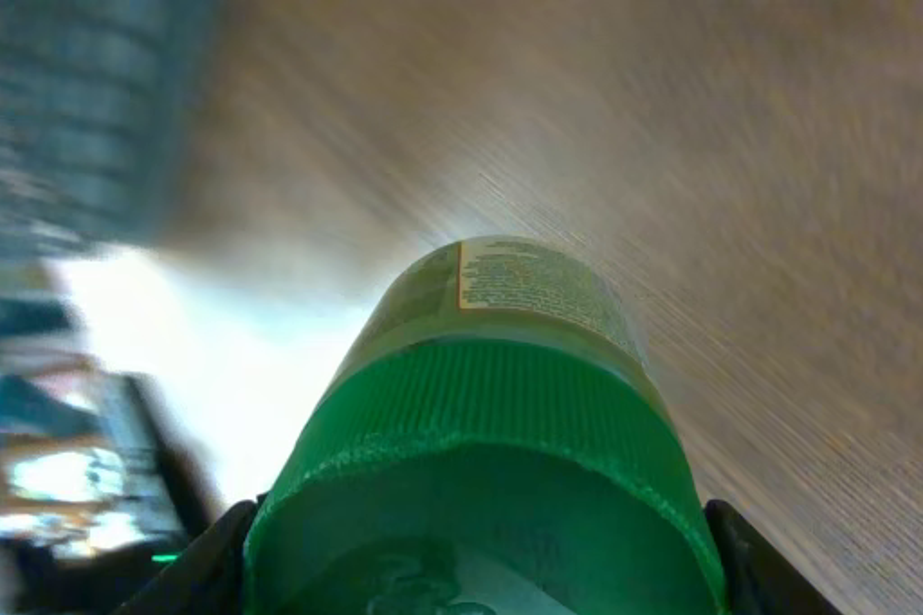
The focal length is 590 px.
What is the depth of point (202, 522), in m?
0.469
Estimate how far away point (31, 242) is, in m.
0.476
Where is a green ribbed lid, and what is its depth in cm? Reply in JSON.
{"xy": [482, 444], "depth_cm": 6.6}
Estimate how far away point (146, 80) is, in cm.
44.3
